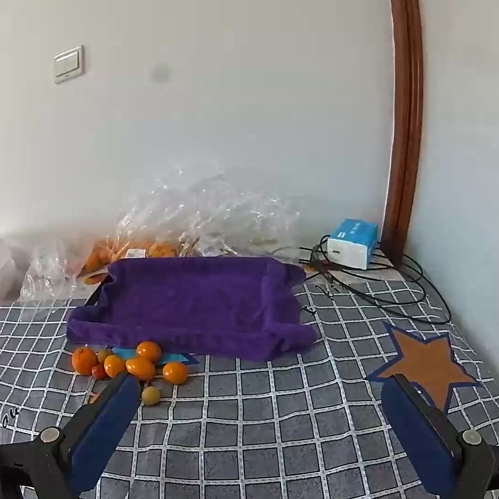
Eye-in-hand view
estimated depth of the blue-white box (metres): 0.557
the blue-white box grasp width (metres): 0.099
the purple towel at [220, 306] distance to camera (metres): 0.476
